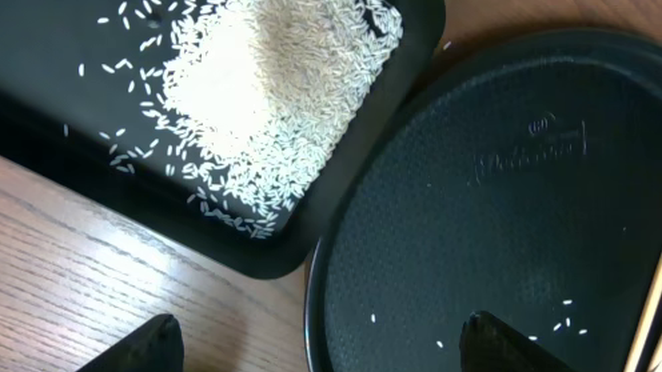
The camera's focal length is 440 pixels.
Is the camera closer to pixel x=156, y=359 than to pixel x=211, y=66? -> Yes.
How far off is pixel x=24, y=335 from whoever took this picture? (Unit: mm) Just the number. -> 258
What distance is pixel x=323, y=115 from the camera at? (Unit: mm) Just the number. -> 265
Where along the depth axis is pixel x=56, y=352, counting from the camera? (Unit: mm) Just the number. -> 265
